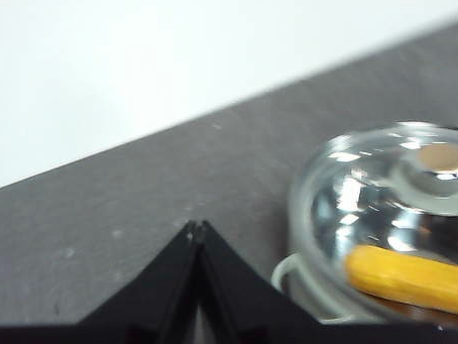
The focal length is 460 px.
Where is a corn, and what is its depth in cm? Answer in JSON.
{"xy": [428, 282], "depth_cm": 39.6}
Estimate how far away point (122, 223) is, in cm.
63.2
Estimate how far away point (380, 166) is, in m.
0.47
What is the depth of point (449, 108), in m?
0.72
